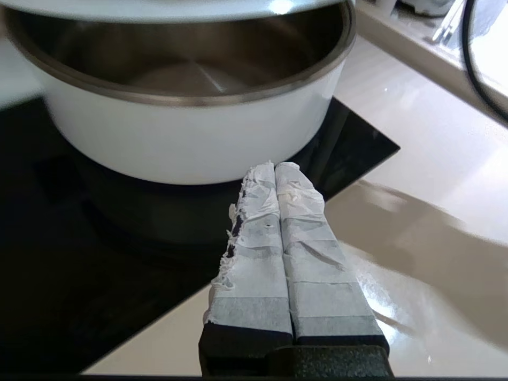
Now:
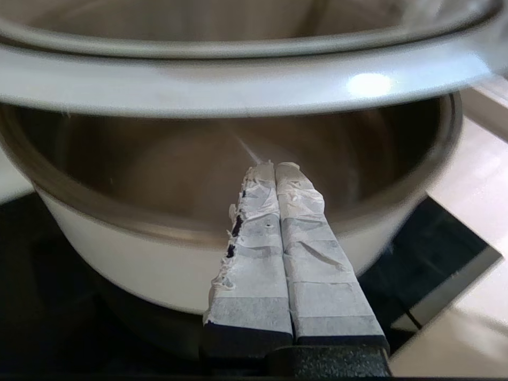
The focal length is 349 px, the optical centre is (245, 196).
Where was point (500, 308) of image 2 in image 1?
[396, 180]
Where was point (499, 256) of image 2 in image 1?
[397, 147]
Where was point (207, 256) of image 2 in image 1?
[176, 118]
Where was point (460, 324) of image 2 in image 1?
[367, 190]
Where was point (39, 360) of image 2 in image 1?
[57, 221]
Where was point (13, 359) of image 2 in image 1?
[38, 222]
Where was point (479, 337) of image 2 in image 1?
[378, 198]
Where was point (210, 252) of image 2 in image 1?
[178, 114]
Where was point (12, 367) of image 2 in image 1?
[38, 226]
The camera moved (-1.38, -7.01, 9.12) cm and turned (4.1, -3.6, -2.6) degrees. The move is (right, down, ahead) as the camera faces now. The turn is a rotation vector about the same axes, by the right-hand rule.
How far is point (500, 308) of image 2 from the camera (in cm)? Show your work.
Same point in image 1: (396, 180)
Lens distortion: small
Corrected for the turn = (396, 180) rotated by (-4.1, 3.6, 2.6) degrees = (423, 212)
Disparity in y = 212 − 308 = -96 px
Pixels from centre = 212 − 196 = 16 px
Depth = (focal length × move down − pixels from centre × move ahead) / disparity = (349 × (-7.01) − 16 × 9.12) / (-96) = (-2446.49 − 145.92) / (-96) = -2592.41 / (-96) = 27.0 cm
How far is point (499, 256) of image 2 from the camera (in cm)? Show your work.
Same point in image 1: (397, 147)
Lens distortion: small
Corrected for the turn = (397, 147) rotated by (-4.1, 3.6, 2.6) degrees = (424, 179)
Disparity in y = 179 − 256 = -77 px
Pixels from centre = 179 − 196 = -17 px
Depth = (focal length × move down − pixels from centre × move ahead) / disparity = (349 × (-7.01) − (-17) × 9.12) / (-77) = (-2446.49 − (-155.04)) / (-77) = -2291.45 / (-77) = 29.8 cm
